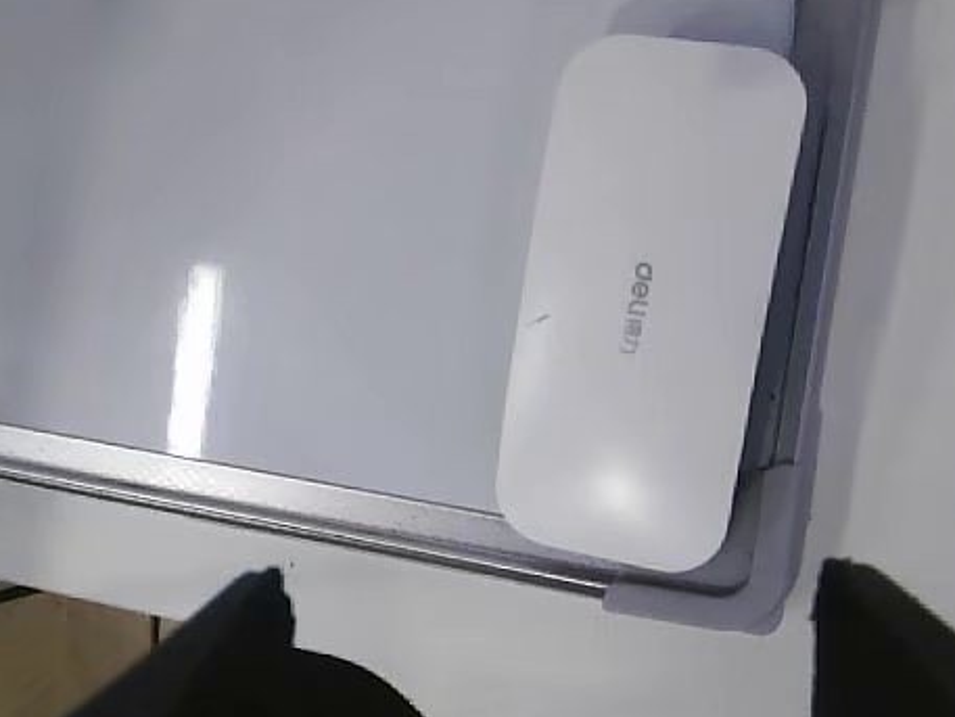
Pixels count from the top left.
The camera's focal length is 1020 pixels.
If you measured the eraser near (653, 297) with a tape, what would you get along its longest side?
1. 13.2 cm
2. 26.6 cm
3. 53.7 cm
1

